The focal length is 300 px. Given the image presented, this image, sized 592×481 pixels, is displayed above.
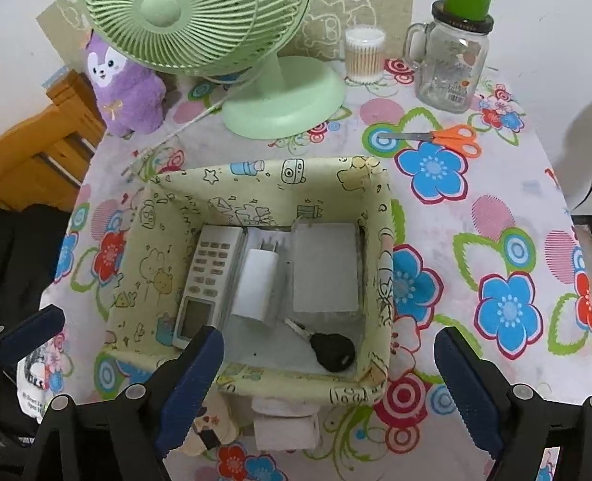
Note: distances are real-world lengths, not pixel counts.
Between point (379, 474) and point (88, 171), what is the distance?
1.924ft

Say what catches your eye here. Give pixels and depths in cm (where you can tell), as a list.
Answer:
- black key (333,350): 22.6 cm
- glass jar mug (451,60)
- pale grey flat case (326,267): 23.1 cm
- white charger (258,282): 22.5 cm
- yellow cartoon-print fabric box (258,180): 21.8 cm
- grey remote control (209,282): 25.3 cm

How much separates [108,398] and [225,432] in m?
0.159

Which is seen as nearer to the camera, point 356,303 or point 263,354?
point 356,303

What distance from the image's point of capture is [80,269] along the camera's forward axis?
0.335 meters

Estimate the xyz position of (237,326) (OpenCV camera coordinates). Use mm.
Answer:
(-53, 76, 256)

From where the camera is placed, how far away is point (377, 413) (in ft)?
0.688

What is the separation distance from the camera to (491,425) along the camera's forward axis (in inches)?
2.19

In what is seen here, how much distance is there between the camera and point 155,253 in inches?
9.07

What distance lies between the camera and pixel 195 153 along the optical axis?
1.208 ft

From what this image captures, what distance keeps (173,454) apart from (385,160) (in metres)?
0.385

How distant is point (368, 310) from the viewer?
7.51 inches

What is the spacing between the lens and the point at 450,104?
305 mm

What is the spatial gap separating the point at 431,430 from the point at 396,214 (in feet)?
0.678

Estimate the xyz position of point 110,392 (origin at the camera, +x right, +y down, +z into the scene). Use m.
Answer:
(-0.219, 0.169, 0.258)

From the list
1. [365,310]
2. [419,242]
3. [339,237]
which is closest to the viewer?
[365,310]

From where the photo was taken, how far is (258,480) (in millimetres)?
200
